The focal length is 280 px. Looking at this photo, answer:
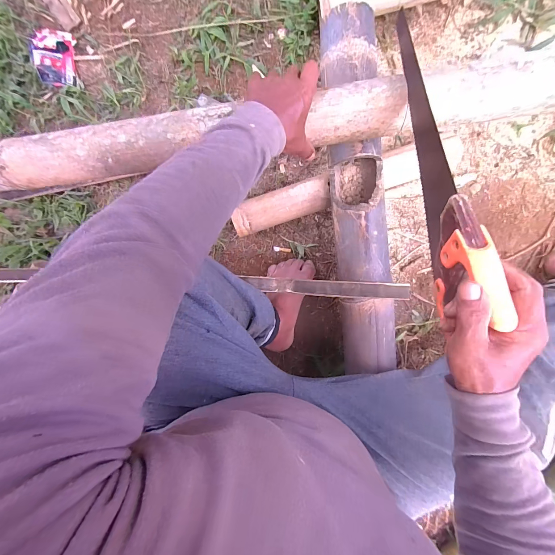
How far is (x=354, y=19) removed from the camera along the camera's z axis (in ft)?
1.535

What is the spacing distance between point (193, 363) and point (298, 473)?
0.178m

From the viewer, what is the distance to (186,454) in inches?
6.42

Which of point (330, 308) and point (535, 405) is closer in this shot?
point (535, 405)

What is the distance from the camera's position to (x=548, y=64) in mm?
376

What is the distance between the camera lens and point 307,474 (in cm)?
20.8

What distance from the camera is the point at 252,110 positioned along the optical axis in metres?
0.335

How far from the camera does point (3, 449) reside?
103 millimetres

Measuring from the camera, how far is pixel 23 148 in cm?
45.0

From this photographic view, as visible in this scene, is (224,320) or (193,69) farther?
(193,69)

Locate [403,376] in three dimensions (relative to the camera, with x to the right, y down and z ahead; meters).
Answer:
(0.211, 0.164, 0.470)

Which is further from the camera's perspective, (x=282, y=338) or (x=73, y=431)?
(x=282, y=338)

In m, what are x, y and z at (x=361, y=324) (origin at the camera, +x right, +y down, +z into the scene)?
(0.154, 0.085, 0.514)

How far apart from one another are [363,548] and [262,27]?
876mm

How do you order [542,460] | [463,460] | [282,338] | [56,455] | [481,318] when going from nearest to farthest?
[56,455] < [481,318] < [463,460] < [542,460] < [282,338]

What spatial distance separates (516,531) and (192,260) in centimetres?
37.6

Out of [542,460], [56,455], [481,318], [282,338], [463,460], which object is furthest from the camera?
[282,338]

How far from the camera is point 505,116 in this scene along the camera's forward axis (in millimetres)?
418

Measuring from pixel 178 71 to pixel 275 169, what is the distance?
312 millimetres

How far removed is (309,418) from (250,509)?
18.1 centimetres

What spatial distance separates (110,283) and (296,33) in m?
0.729

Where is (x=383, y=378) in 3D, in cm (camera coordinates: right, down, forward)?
(17.2, 16.4, 45.9)

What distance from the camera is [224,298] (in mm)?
420
